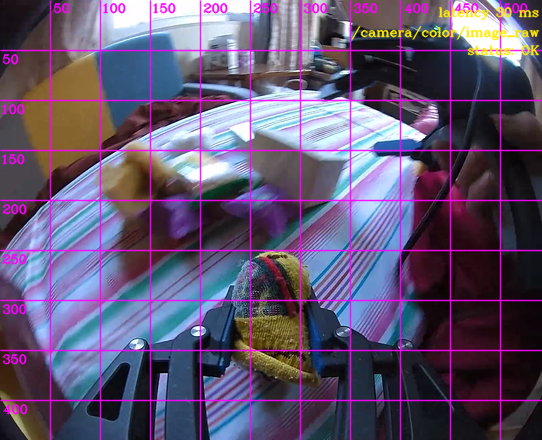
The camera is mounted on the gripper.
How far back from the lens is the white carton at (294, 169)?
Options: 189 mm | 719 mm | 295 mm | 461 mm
189 mm
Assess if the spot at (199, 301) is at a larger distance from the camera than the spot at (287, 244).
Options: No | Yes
No
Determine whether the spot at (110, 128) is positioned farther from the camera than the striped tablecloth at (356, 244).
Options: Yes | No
Yes
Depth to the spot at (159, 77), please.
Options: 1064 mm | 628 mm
628 mm
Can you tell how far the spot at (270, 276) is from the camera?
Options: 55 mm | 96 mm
96 mm
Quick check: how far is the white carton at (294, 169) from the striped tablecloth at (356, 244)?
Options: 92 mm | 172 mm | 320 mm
92 mm
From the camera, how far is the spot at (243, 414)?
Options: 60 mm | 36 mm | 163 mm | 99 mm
99 mm
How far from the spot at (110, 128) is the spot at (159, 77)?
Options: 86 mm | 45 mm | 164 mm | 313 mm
313 mm
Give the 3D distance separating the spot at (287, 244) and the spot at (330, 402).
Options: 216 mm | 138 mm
138 mm
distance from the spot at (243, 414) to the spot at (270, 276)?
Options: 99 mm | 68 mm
99 mm
